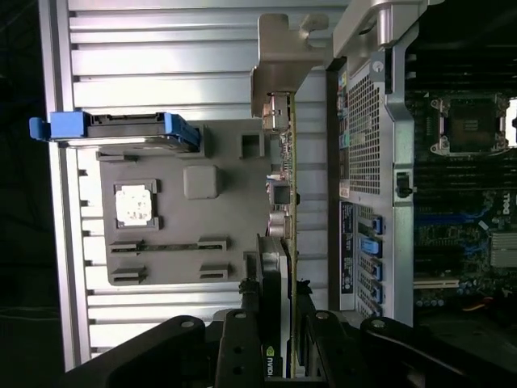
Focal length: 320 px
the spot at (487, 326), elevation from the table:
3.8 cm.
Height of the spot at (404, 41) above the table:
14.3 cm.
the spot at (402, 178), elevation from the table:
15.6 cm.
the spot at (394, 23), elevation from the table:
15.5 cm.
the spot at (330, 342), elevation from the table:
32.1 cm.
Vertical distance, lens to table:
40.9 cm.
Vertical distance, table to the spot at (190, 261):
0.0 cm.
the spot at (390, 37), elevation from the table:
15.3 cm.
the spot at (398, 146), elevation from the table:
15.7 cm.
